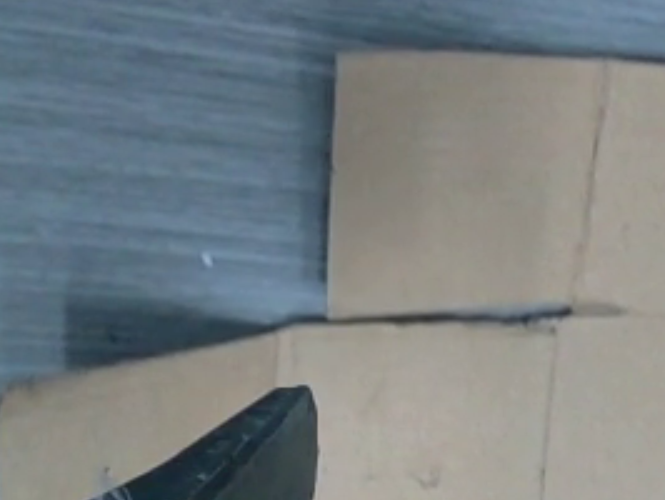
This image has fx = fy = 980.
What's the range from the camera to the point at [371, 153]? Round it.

0.21 metres

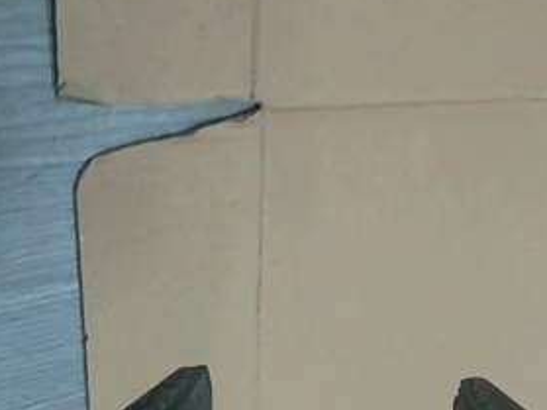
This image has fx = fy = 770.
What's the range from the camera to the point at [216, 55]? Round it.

0.22 metres

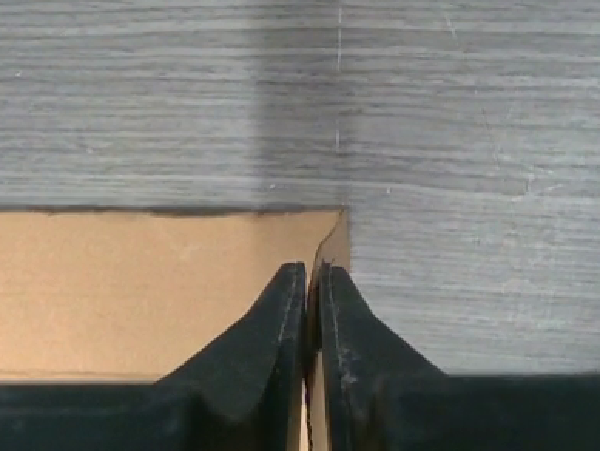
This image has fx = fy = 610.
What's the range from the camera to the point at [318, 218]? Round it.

0.18 metres

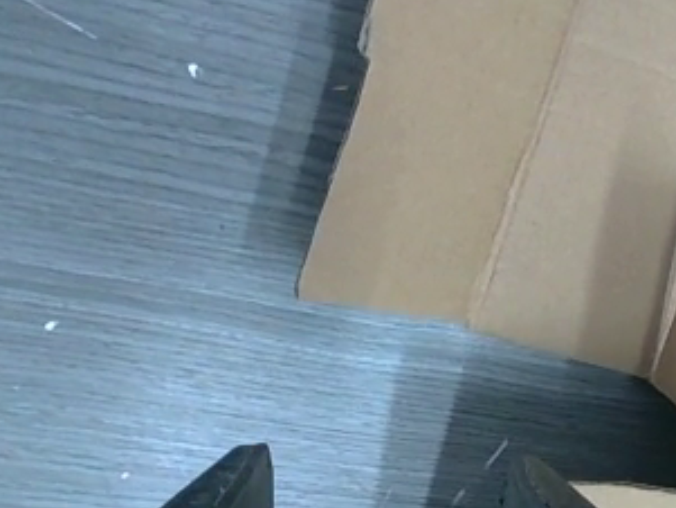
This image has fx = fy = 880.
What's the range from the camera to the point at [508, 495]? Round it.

0.14 metres

